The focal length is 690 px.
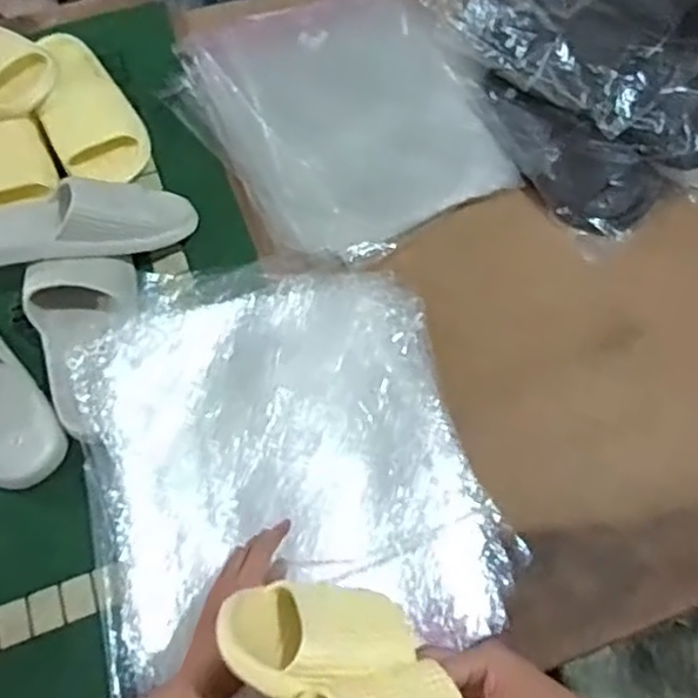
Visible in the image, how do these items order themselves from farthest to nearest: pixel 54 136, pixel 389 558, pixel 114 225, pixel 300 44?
pixel 300 44 > pixel 54 136 > pixel 114 225 > pixel 389 558

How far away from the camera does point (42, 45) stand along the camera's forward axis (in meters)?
0.853

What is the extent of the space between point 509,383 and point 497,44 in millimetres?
436

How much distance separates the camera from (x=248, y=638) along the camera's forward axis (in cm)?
45.7

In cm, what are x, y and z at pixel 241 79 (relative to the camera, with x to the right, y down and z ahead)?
(-13.6, -34.7, 90.0)

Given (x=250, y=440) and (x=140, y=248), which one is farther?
(x=140, y=248)

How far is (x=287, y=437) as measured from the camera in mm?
712

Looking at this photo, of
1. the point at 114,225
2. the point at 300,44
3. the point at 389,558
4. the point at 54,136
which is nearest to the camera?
the point at 389,558

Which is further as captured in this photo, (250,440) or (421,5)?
(421,5)

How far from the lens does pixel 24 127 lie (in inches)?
32.78

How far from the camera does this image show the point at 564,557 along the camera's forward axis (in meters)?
0.706

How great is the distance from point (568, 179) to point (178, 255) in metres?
0.475

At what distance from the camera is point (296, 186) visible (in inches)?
33.28

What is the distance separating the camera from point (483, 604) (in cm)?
64.8

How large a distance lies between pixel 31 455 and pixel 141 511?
136 mm

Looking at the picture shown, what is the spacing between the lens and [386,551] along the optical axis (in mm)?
668

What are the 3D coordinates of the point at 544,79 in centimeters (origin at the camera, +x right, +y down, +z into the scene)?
(23.0, -31.5, 79.5)

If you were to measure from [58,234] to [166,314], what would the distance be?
13.7 cm

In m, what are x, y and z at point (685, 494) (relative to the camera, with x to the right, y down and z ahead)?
(0.351, 0.151, 0.702)

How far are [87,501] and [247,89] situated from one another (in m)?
0.535

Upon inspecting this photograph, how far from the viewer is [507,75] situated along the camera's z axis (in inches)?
33.52

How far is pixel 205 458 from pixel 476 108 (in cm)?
55.4

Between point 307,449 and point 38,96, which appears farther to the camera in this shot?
point 38,96
